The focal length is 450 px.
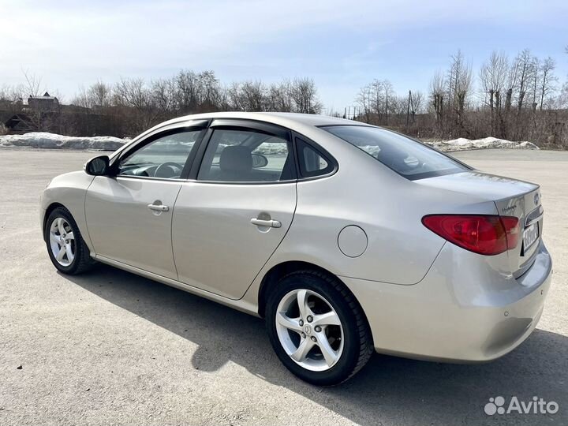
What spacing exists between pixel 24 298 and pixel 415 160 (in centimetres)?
360

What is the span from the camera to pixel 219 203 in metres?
3.16

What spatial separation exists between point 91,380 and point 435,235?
225 centimetres

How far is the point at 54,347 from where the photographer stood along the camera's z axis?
3.25 meters

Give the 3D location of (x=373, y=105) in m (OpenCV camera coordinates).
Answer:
(12.58, -15.13, 63.78)

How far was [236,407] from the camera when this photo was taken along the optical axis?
2613 mm

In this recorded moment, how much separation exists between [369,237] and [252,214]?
836mm

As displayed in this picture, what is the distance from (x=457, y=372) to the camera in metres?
3.03

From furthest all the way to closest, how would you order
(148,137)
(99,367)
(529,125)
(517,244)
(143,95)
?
(143,95)
(529,125)
(148,137)
(99,367)
(517,244)

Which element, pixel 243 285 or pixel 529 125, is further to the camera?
pixel 529 125

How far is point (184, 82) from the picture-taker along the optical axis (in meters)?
55.3

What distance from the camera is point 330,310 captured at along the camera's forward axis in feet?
8.92

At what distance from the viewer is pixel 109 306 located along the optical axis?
3.98 m

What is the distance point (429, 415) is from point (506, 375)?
0.78m

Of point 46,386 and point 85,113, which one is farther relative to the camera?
point 85,113

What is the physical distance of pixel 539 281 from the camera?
2.63 metres

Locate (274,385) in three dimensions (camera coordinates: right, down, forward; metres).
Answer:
(-0.06, 1.08, 2.85)

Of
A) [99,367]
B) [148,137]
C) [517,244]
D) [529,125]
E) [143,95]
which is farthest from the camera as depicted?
[143,95]

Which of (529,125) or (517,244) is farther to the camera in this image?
(529,125)

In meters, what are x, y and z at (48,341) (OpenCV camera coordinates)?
(-1.73, 0.94, 3.34)

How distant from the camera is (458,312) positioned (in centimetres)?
227

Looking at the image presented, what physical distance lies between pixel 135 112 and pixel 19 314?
42365 mm

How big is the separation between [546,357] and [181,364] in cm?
254
